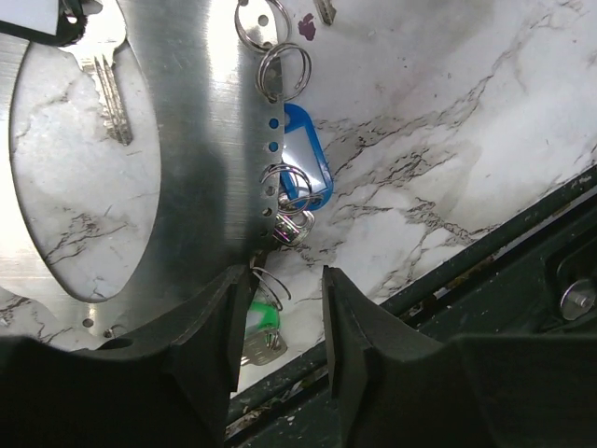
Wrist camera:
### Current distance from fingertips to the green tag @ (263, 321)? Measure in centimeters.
Around 4.5 centimetres

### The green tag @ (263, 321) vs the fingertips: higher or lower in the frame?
Lower

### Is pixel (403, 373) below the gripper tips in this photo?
Yes

